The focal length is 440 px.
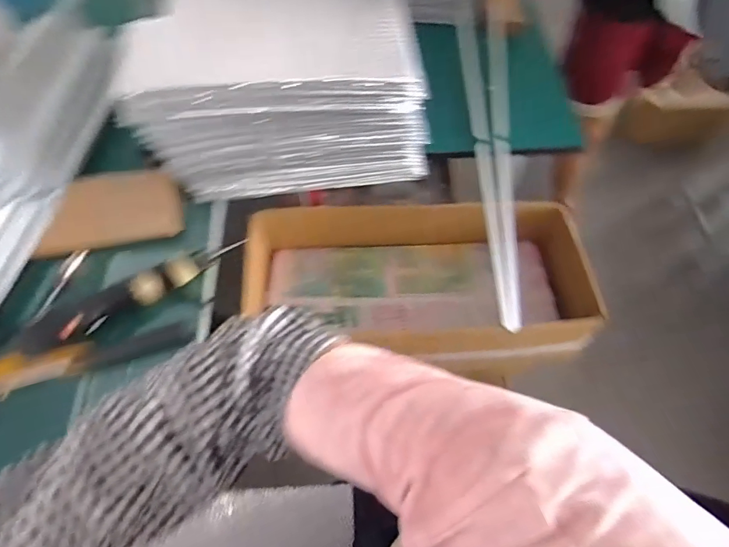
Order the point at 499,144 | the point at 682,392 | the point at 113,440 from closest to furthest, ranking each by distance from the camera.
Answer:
1. the point at 113,440
2. the point at 499,144
3. the point at 682,392

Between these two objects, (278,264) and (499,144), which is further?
(278,264)

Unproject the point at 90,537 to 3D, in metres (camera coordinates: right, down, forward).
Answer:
(-0.163, 0.159, 0.276)

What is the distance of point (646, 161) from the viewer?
3.770ft

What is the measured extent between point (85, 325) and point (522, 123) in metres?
0.836

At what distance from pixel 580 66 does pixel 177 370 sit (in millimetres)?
1063

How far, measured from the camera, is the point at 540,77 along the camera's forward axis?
83.4 cm

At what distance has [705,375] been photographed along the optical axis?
950 millimetres

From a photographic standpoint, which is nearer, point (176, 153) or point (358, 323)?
point (176, 153)

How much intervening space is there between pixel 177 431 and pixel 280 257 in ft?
1.911

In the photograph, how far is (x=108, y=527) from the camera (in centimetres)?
28.1

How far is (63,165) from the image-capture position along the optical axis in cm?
64.5

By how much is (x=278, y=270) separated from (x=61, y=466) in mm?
596

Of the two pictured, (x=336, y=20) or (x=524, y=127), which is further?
(x=524, y=127)

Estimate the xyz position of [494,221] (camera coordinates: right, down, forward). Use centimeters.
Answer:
(20.0, -8.0, 65.1)

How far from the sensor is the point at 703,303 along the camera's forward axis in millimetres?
1115

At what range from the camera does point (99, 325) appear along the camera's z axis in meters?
0.565

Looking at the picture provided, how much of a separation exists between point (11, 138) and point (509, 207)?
2.287ft

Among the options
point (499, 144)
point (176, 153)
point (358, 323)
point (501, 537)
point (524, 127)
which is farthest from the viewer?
point (524, 127)

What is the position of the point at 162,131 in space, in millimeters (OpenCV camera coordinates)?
(-238, -170, 553)

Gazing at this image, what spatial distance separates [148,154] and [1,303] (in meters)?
0.256

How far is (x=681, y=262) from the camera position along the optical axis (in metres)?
1.138

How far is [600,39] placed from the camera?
35.79 inches
